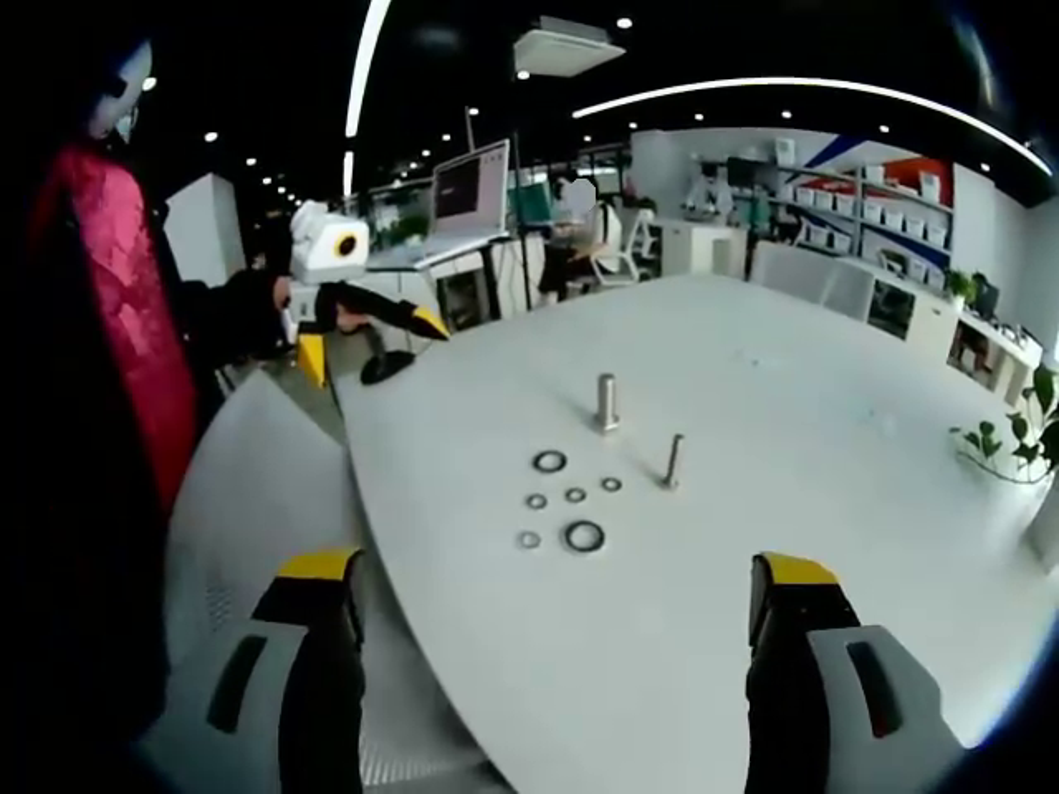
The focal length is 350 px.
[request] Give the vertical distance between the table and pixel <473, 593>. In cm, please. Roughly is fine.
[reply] 0 centimeters
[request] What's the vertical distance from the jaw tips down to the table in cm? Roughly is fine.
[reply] 13 centimeters
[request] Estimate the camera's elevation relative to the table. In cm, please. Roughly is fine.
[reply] 25 centimeters
